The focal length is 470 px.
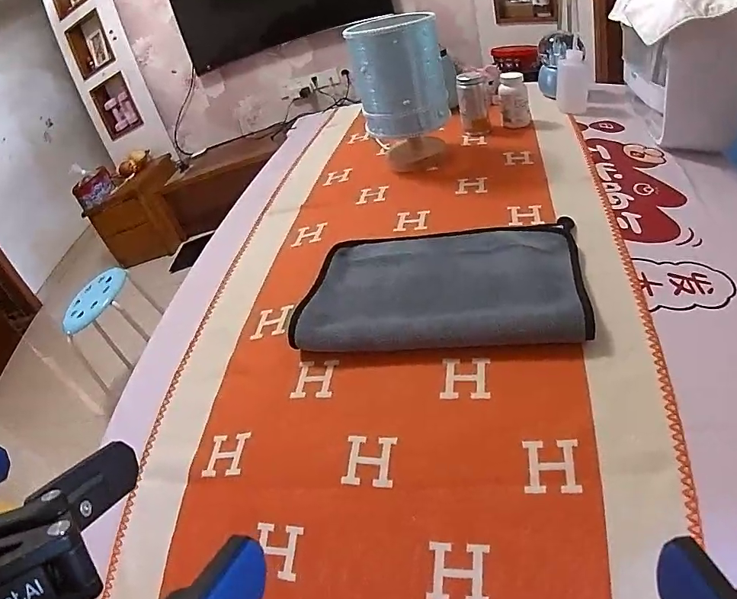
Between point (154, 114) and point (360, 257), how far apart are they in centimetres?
254.4

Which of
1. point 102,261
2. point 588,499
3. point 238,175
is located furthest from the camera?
point 102,261

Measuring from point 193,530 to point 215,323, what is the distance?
276 millimetres

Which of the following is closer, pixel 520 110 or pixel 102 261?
pixel 520 110

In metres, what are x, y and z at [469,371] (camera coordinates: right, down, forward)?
(0.090, 0.064, 0.406)

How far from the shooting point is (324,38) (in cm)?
214.1

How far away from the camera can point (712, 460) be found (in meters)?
0.27

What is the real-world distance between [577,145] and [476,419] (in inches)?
21.66

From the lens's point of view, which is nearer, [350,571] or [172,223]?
[350,571]

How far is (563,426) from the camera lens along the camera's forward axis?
33.7cm

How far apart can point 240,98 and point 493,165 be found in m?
2.19

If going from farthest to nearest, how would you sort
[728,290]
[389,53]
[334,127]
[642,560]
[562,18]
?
[562,18], [334,127], [389,53], [728,290], [642,560]

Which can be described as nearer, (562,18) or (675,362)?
(675,362)

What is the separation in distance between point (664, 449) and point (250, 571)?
1.075ft

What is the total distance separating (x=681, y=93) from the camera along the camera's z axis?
55.1 cm

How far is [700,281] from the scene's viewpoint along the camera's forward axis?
1.355 feet

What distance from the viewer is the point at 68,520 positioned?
0.331 feet

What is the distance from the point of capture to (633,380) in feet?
1.14

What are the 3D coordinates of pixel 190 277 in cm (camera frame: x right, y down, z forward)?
(-28.0, -4.5, 70.0)

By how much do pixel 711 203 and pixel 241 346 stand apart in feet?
2.10

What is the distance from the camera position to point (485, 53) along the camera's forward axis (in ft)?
6.59

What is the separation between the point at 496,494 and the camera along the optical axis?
12.32 inches

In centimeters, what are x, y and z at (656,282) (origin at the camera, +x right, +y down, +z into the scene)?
(29.9, -3.1, 42.8)
